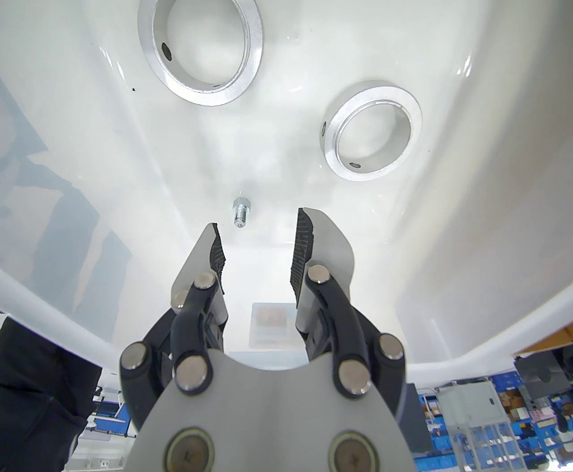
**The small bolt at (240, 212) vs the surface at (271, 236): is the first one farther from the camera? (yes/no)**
no

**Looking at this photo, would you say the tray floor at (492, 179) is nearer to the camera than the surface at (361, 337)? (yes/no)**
no

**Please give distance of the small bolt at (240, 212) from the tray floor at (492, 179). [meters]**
0.17 meters

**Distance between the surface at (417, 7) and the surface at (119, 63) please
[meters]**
0.14 meters

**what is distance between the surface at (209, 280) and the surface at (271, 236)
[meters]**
0.10 meters

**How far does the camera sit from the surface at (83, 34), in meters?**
0.09 meters

